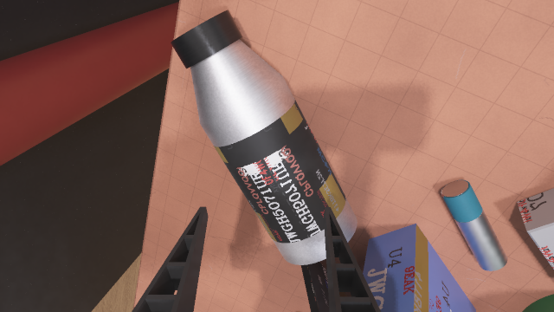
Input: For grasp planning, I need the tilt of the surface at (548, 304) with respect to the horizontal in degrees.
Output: Around 89 deg.
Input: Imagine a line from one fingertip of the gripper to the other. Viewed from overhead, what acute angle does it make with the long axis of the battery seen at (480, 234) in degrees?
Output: Around 57 deg.
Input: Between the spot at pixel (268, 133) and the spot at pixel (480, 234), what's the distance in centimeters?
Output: Around 11.8 centimetres.
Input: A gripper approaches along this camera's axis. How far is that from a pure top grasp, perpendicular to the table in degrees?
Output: Around 36 deg.
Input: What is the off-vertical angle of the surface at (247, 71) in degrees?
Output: Around 29 deg.
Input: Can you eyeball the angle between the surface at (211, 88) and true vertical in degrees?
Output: Around 68 deg.
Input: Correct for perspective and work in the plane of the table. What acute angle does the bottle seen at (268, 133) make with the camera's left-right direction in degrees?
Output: Around 61 deg.
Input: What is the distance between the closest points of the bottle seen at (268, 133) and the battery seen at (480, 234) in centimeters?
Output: Around 4.4 centimetres.
